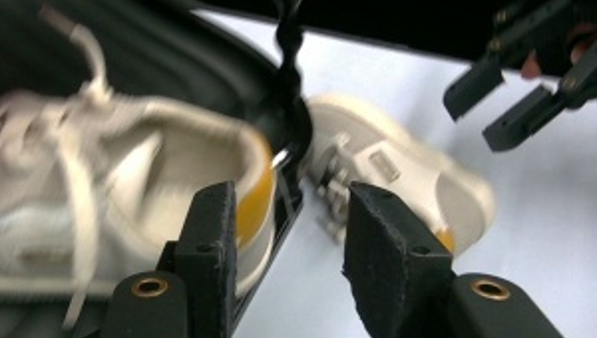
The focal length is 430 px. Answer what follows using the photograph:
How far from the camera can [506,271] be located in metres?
0.314

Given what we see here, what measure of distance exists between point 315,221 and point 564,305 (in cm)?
17.4

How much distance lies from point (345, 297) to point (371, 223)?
22.1 centimetres

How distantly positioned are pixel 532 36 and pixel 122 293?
29.6cm

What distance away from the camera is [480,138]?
40.7 cm

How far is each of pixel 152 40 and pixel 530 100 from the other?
0.757 feet

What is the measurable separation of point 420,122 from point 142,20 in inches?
10.44

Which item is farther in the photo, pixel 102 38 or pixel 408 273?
pixel 102 38

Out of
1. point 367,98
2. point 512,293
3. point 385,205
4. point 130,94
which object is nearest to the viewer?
point 512,293

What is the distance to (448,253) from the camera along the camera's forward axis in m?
0.074

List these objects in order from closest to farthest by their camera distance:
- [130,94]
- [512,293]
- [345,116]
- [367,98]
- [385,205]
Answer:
1. [512,293]
2. [385,205]
3. [130,94]
4. [345,116]
5. [367,98]

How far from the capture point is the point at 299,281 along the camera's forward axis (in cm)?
30.4

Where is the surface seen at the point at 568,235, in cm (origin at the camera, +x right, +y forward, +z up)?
(19.8, 33.7, -5.0)

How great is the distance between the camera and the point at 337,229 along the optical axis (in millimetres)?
326

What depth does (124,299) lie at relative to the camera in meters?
0.062

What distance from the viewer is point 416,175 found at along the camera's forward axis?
11.37 inches

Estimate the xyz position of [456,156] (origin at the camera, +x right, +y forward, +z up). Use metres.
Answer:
(0.136, 0.392, 0.011)

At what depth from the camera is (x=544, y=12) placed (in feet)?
0.911

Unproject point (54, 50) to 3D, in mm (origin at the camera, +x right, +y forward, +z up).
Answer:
(-147, 250, 72)

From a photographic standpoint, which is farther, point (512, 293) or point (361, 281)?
point (361, 281)

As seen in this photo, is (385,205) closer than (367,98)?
Yes

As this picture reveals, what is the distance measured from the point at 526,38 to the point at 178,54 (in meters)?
0.218

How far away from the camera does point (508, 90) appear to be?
45.1cm
